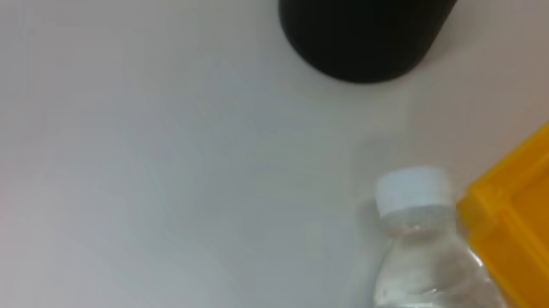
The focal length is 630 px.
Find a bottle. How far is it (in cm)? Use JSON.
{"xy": [362, 20], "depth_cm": 25.4}
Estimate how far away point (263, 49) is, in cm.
29.6
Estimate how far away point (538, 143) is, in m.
0.241
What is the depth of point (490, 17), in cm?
32.0
